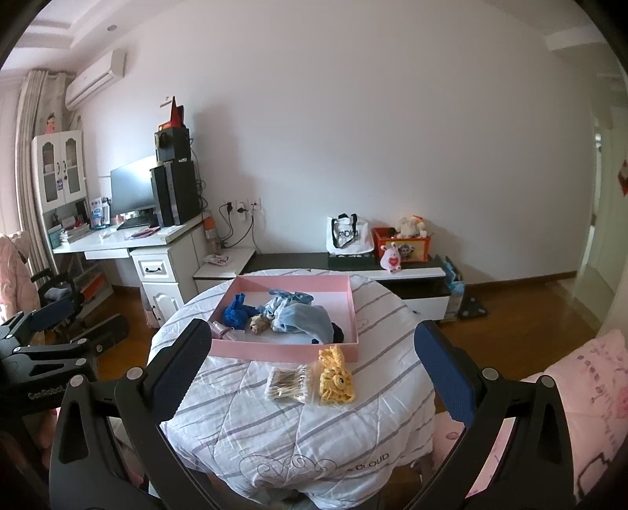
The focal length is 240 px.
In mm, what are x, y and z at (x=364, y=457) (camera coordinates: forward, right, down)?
(242, 73, 287)

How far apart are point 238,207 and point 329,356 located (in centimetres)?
145.6

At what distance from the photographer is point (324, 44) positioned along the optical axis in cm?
118.1

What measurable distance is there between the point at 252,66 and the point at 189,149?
722 mm

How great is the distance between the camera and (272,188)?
158.7 cm

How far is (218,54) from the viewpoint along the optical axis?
1.206 m

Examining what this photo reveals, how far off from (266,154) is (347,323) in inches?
52.63

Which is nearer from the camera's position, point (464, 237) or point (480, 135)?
point (480, 135)

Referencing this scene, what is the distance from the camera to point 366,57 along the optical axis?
1206 mm

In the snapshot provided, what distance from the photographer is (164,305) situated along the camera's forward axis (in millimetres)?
1330

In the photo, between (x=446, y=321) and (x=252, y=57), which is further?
(x=446, y=321)

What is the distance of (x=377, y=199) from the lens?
1.591 meters

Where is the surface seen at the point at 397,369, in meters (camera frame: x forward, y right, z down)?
(0.371, 0.149, 0.206)

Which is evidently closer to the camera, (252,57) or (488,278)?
(252,57)

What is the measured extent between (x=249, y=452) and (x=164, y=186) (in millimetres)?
1472

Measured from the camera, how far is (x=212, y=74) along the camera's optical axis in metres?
1.269

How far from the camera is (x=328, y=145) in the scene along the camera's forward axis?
4.825 ft
